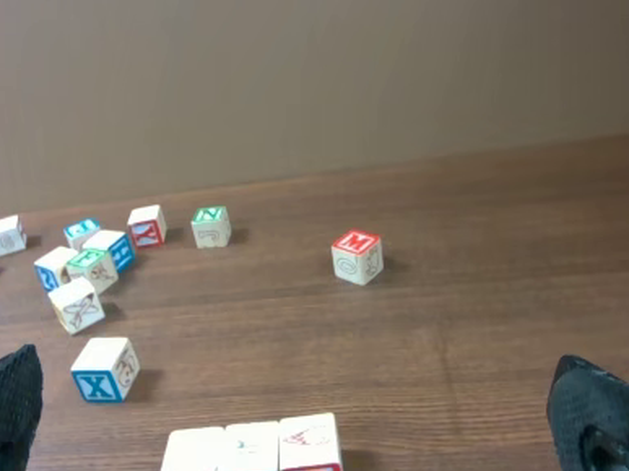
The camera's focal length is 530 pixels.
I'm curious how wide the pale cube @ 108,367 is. Looks like 4.4 centimetres.
